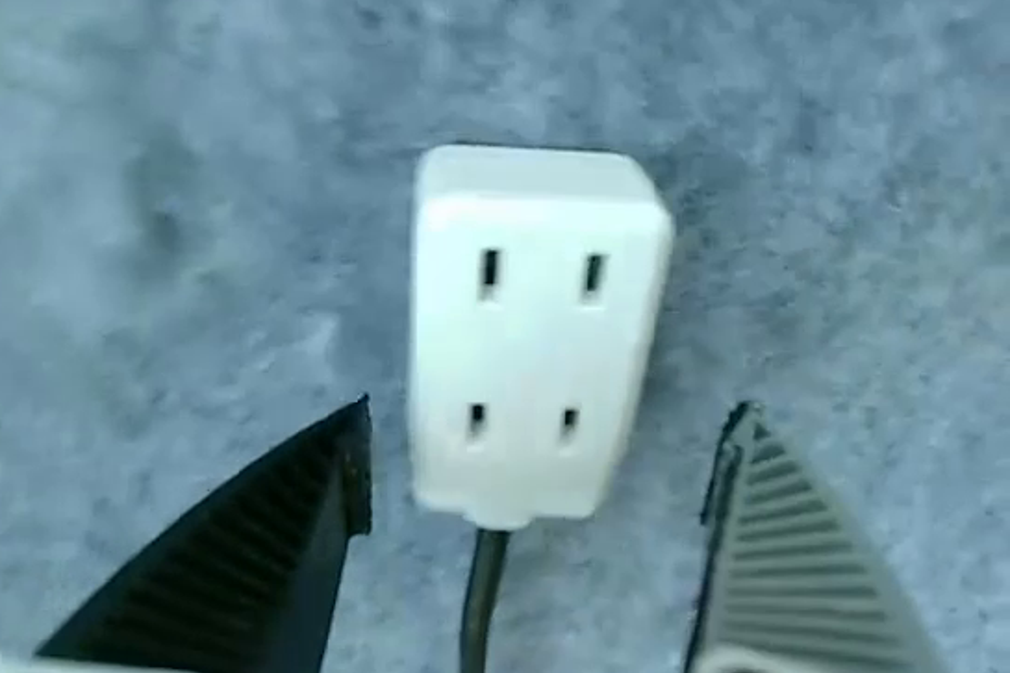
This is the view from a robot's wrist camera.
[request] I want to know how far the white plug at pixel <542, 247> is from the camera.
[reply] About 3.8 in from the camera.
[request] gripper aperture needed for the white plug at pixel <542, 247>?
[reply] It measures about 1.2 in.
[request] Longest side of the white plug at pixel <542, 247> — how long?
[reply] 2.0 in.
